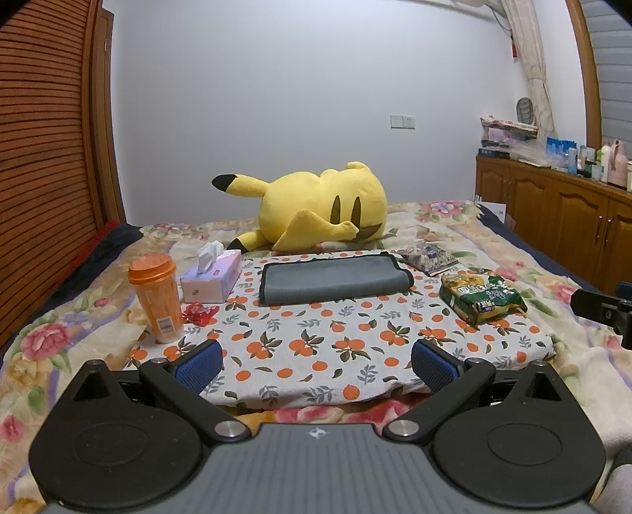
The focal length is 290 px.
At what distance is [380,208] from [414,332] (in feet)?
1.599

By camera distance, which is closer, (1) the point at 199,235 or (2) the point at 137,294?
(2) the point at 137,294

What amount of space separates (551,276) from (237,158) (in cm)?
178.5

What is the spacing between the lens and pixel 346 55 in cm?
151.6

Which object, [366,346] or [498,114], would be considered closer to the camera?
[366,346]

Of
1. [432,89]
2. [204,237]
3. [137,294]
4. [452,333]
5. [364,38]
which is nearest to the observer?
[137,294]

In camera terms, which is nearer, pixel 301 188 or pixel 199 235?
pixel 301 188

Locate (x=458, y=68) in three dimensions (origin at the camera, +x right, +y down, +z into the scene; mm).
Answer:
(1005, -1474, 1557)

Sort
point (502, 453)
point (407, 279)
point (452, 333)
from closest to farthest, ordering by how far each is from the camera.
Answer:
point (502, 453)
point (452, 333)
point (407, 279)

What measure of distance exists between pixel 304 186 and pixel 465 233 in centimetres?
58.8

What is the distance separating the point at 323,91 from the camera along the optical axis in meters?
1.616

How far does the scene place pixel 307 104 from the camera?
1.647 m

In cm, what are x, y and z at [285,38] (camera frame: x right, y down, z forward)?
(-21.4, -150.9, 143.2)

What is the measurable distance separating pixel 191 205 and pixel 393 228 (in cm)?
147.3

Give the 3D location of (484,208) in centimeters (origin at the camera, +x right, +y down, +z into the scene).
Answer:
(73.4, -28.9, 113.4)

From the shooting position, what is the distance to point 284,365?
397mm

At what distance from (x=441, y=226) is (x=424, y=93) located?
125.3 cm

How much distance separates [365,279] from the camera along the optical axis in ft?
1.923

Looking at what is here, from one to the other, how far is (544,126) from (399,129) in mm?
1032

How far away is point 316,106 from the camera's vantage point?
165.4 cm

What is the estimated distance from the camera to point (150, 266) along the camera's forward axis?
1.287ft

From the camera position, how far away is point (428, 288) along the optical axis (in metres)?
0.579

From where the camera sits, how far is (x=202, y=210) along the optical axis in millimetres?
1867
